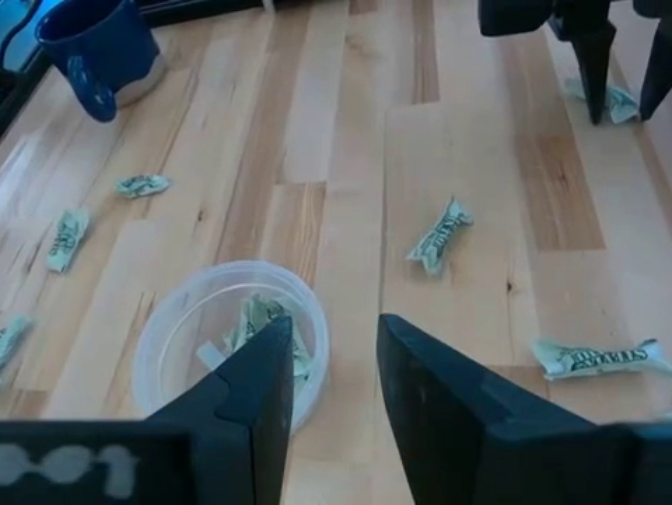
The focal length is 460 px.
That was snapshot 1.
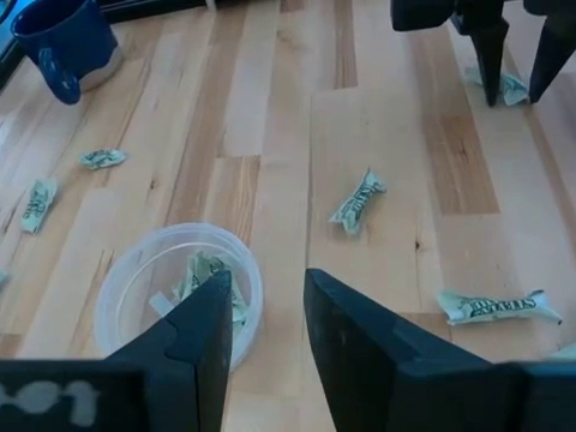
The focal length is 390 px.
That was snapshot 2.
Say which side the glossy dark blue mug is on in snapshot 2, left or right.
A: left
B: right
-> A
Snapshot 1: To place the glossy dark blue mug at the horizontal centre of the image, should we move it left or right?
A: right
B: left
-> A
